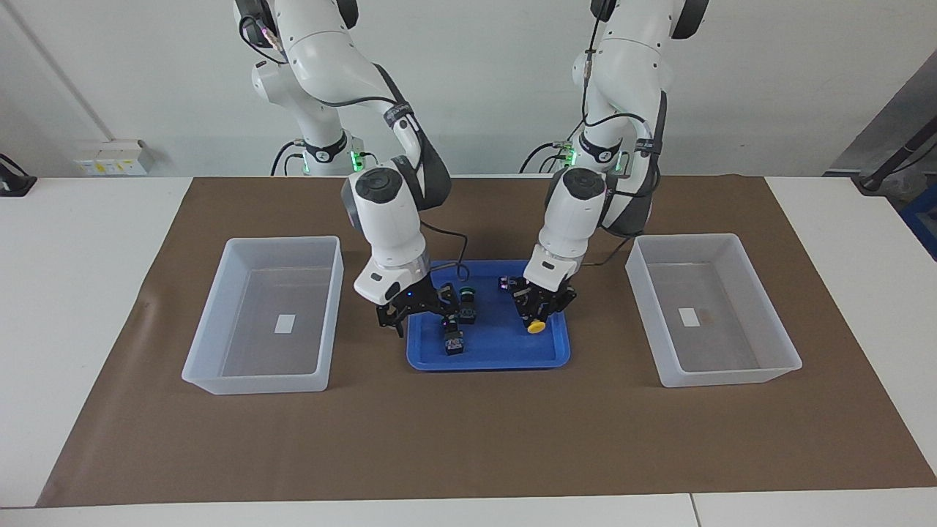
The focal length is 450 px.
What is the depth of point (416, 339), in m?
0.935
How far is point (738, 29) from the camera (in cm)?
159.4
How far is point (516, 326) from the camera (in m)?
0.978
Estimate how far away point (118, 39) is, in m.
1.518
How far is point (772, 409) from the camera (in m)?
0.886
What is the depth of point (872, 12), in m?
1.549
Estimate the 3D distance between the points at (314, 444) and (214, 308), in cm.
33.6
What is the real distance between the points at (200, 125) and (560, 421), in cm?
179.6
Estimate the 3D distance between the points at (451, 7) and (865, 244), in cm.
137.9
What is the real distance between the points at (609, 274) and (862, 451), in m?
0.568
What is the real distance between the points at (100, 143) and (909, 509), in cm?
266.5
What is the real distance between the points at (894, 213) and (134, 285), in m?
1.922
